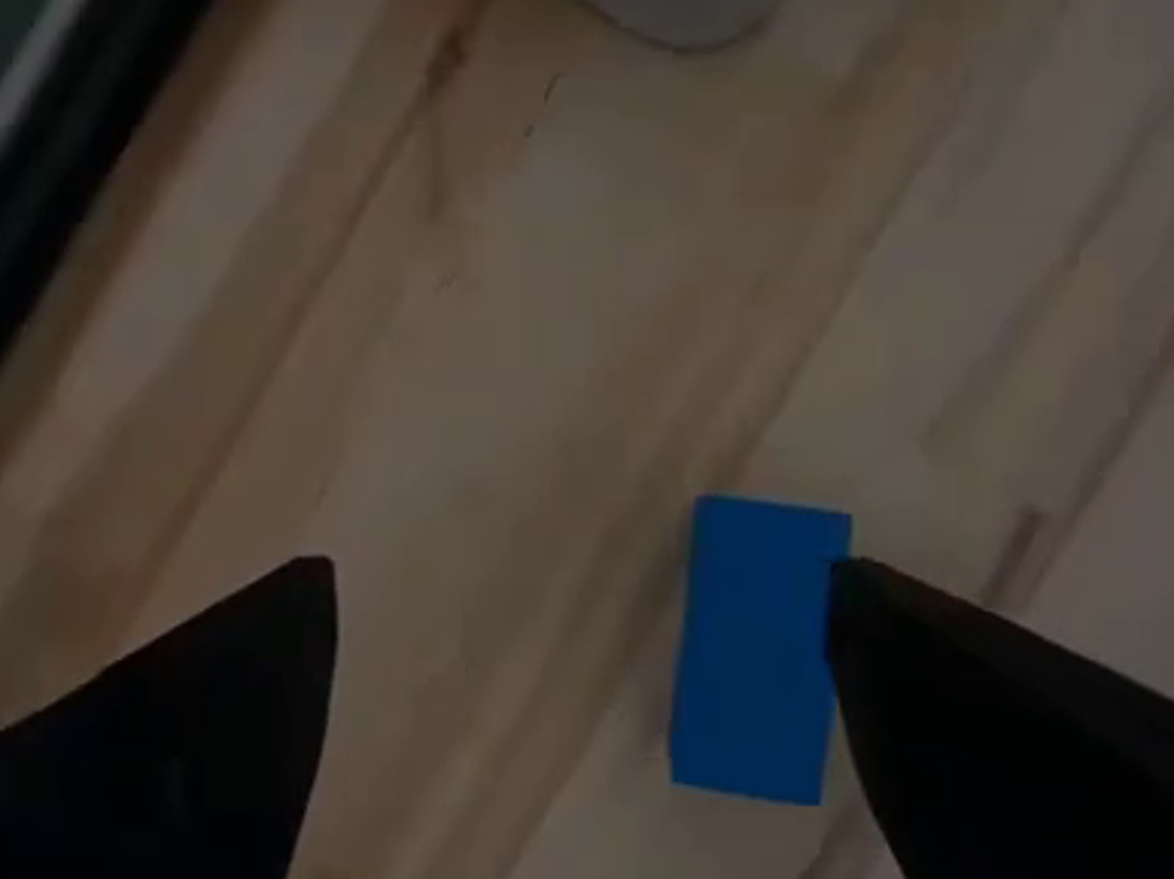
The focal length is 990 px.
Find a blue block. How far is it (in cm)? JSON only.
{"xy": [761, 643], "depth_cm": 20.4}
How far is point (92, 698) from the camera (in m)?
0.071
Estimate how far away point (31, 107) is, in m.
0.248
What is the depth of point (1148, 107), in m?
0.228
